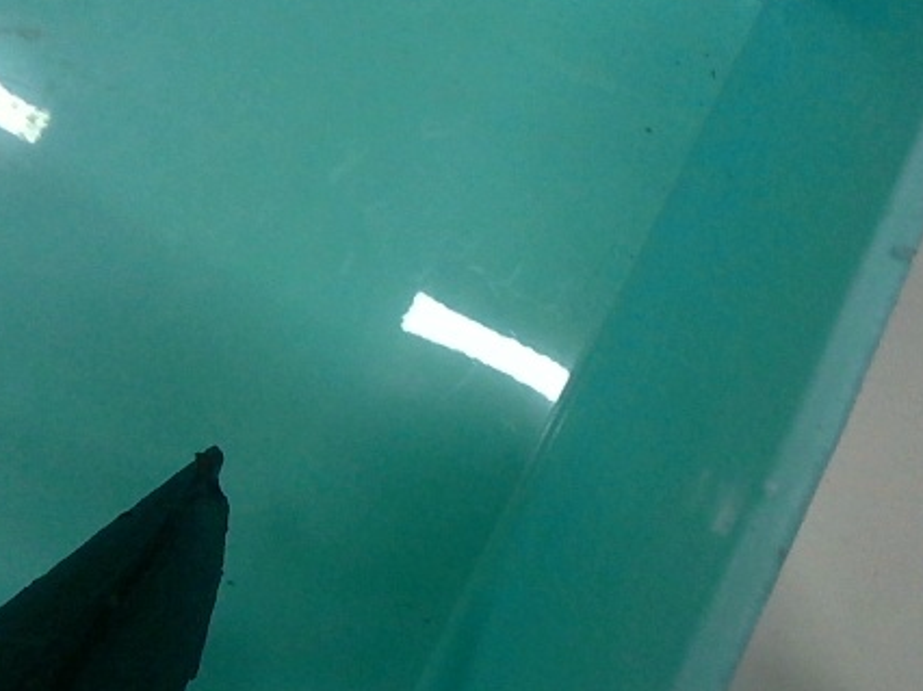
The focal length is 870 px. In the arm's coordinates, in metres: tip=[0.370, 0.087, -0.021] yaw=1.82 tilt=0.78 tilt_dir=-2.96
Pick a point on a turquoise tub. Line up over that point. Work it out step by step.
Turquoise tub: at (451, 139)
Going straight down, the gripper lands at: (533, 502)
Offset right in the picture ≈ -0.018 m
Offset up in the picture ≈ 0.071 m
Picture right, in the arm's axes = (cos(yaw), sin(yaw)) = (cos(1.82), sin(1.82)) = (-0.247, 0.969)
Picture up, in the arm's axes = (-sin(yaw), cos(yaw)) = (-0.969, -0.247)
Move = offset right · picture right + offset up · picture up = -0.018 · (-0.247, 0.969) + 0.071 · (-0.969, -0.247) = (-0.064, -0.035) m
Target = tip + move = (0.370, 0.087) + (-0.064, -0.035) = (0.306, 0.052) m
Distance to move = √((-0.064)² + (-0.035)²) = 0.073 m
Lined up already (within 0.02 m)? 0.073 ≥ 0.02, so no
